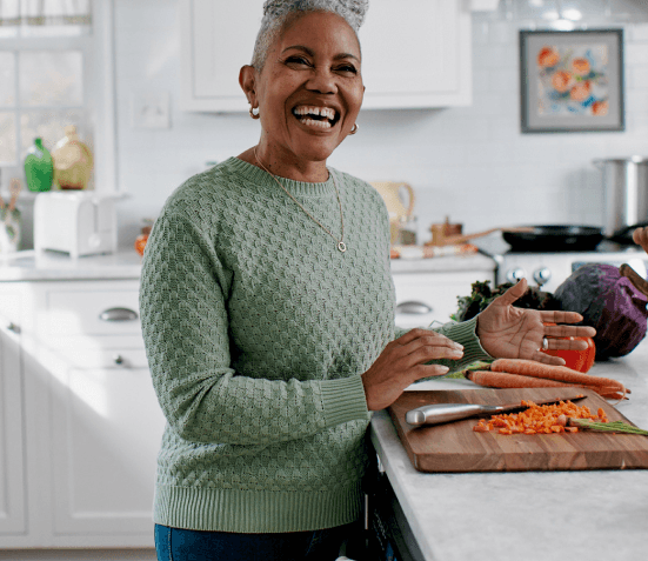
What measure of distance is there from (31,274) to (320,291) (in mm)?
1933

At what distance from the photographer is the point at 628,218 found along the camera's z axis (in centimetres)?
349

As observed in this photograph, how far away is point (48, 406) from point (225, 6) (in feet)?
5.43

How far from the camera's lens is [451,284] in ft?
9.81

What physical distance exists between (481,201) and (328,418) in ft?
9.14

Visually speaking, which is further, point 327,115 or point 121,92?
point 121,92

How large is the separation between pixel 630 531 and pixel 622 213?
9.58 feet

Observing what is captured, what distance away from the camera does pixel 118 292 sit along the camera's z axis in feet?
9.63

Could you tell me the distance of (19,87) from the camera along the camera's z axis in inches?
147

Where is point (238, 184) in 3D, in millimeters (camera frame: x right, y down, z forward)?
(-133, -149, 1289)

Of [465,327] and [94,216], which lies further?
[94,216]

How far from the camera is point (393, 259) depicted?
10.00 ft

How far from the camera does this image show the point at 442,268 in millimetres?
2976

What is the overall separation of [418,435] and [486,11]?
2845 mm

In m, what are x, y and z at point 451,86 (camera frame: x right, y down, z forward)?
(0.51, -0.77, 3.31)

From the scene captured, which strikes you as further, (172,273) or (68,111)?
(68,111)

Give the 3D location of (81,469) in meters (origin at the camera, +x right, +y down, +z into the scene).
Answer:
(-0.87, 0.68, 2.97)

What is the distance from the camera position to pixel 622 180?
11.5 ft

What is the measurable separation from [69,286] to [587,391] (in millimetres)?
2110

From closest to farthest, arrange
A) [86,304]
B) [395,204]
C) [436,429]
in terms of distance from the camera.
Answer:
1. [436,429]
2. [86,304]
3. [395,204]

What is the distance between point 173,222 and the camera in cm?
118

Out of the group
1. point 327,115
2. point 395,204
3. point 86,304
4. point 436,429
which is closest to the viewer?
point 436,429

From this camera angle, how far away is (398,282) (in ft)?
9.79
